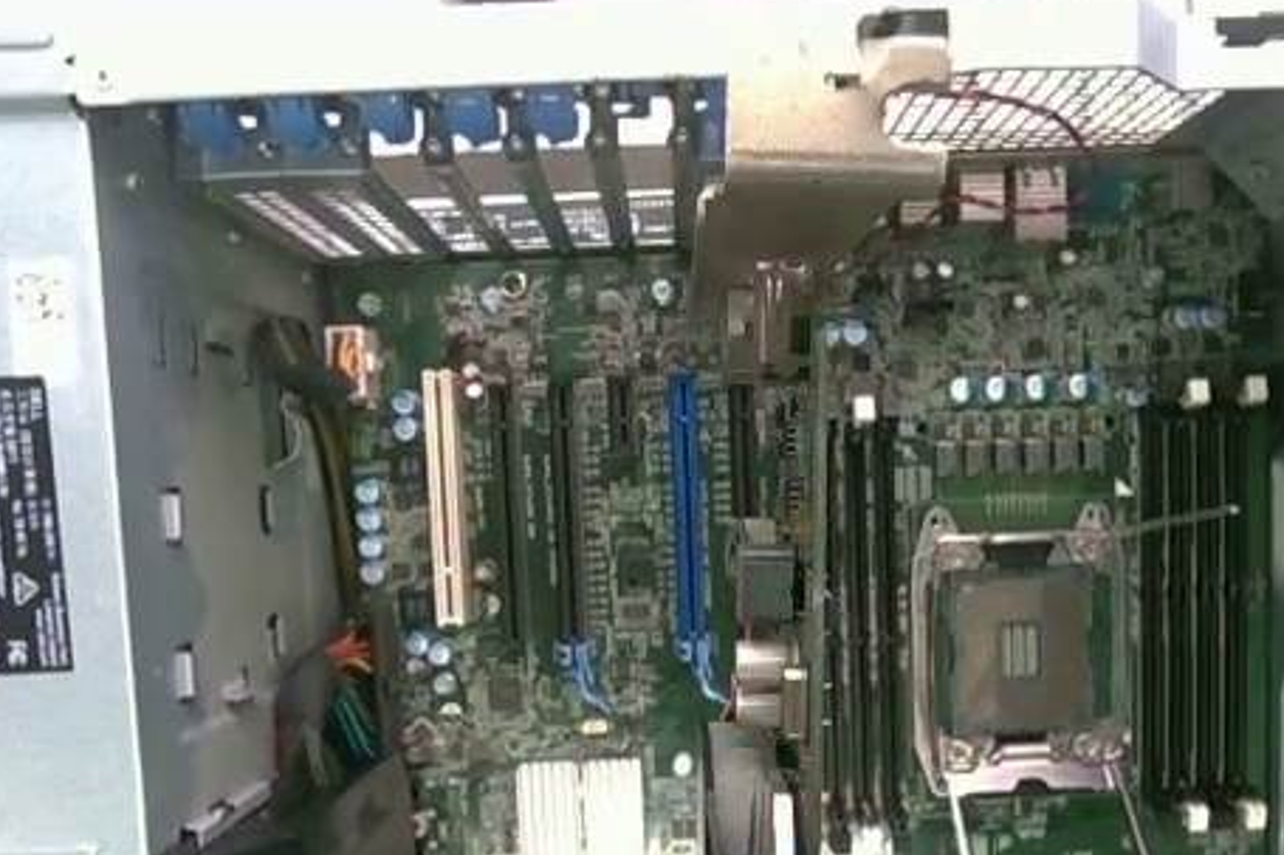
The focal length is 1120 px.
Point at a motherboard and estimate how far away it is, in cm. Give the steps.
Pixel: (986, 455)
Edge pixels: (372, 619), (1264, 589)
Span in pixels = sqrt((1264 - 372)^2 + (619 - 589)^2) = 893 px
Real span ≈ 31.2 cm
Depth = focal length * real span / span in pixels = 1120 * 31.2 / 893 = 39.1 cm
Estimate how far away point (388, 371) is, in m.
0.381
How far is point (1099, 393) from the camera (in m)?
0.387
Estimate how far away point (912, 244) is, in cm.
37.9
